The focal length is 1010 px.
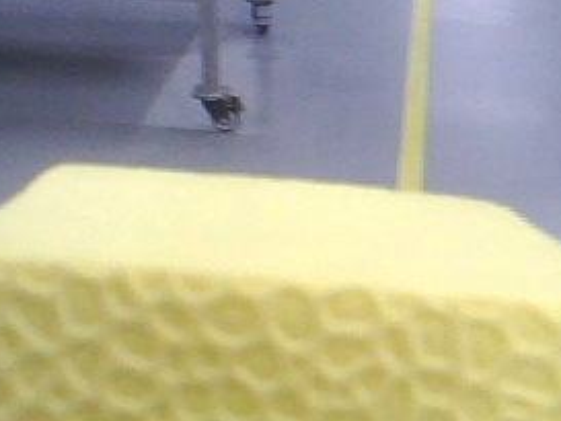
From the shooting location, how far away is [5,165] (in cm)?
226.6

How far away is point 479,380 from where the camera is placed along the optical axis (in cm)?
7.5

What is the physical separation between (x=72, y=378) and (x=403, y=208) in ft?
0.133

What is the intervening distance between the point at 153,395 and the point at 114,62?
2.757m

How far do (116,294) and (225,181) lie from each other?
34 mm

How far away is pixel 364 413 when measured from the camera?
0.074 m

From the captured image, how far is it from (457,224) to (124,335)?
36mm

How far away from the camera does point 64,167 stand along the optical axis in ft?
0.359

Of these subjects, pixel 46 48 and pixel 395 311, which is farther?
pixel 46 48

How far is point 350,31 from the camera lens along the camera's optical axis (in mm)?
2976

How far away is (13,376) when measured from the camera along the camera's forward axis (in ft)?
0.242

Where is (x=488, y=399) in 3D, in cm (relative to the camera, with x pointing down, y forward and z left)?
(1.4, 7.5, -1.5)

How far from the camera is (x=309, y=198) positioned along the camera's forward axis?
0.099 metres

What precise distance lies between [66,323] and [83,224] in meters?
0.012

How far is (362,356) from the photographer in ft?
0.241

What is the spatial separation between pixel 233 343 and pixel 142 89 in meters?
2.593

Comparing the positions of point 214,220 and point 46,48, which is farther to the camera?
point 46,48

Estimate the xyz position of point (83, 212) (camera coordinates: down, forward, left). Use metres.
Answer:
(0.000, 0.087, 0.017)

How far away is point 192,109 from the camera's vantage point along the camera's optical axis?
251.7 cm

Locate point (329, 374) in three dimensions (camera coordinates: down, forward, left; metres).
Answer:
(0.012, 0.073, -0.003)
